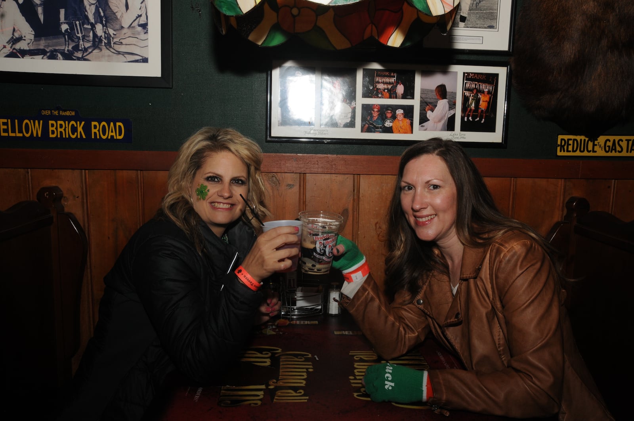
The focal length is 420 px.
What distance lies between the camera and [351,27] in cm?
194

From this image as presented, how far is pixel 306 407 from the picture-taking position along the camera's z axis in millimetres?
1248

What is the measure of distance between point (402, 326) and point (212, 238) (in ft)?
2.89

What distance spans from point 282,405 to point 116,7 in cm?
216

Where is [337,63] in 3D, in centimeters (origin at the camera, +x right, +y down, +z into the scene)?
(12, -82, 232)

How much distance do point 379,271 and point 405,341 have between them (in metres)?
0.82

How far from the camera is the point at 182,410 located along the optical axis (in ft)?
4.02

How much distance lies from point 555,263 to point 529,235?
0.19 m

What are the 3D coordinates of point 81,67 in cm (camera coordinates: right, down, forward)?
(-127, -77, 224)

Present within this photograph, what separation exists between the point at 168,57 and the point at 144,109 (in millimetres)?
318

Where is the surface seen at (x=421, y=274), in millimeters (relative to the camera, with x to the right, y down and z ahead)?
(479, 293, 1908)

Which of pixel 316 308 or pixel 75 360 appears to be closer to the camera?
pixel 316 308

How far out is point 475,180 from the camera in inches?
67.3

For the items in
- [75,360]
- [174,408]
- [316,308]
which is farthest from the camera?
[75,360]

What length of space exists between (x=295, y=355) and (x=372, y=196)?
3.72 feet

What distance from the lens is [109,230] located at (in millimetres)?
2355

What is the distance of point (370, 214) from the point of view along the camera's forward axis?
8.05 ft

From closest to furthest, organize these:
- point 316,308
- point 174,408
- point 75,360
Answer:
point 174,408 → point 316,308 → point 75,360

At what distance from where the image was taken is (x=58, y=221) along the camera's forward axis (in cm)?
220

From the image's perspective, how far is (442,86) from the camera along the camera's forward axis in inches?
93.4

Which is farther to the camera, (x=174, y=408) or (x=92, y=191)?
(x=92, y=191)

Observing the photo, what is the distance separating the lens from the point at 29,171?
7.45ft

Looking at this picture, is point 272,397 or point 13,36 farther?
point 13,36
